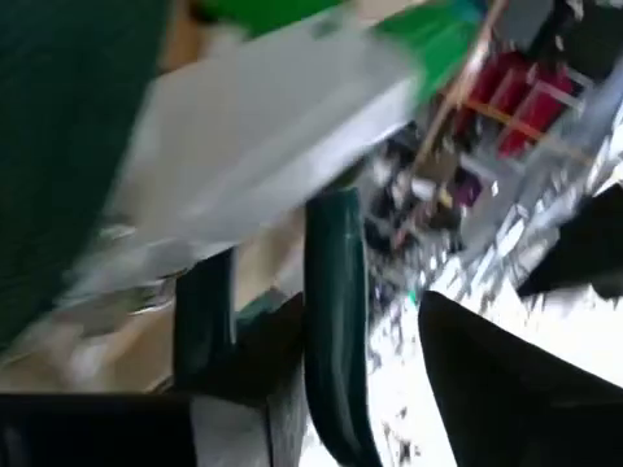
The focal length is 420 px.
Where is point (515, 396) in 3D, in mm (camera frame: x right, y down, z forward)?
(30, 24, 60)

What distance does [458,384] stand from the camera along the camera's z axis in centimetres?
7.9

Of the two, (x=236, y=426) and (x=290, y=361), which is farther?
(x=290, y=361)

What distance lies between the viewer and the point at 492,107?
432.3cm

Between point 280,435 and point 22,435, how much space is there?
0.129 ft

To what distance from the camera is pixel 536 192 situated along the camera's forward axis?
4.51 meters

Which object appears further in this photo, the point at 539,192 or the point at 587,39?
the point at 539,192

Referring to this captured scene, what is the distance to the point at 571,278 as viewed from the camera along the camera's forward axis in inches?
6.39

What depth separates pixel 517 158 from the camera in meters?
4.43

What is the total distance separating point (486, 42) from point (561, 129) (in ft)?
9.38

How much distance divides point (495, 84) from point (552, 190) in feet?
4.24

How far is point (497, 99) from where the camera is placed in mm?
4269

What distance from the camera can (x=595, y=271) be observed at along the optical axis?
5.86 inches

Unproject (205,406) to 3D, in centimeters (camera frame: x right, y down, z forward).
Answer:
(-0.9, 1.5, 3.8)

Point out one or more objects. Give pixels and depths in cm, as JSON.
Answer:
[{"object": "green strap", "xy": [335, 323], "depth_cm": 8.0}]

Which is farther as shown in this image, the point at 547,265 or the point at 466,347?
the point at 547,265

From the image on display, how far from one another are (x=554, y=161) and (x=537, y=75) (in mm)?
901

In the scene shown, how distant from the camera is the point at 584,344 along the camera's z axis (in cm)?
348.9
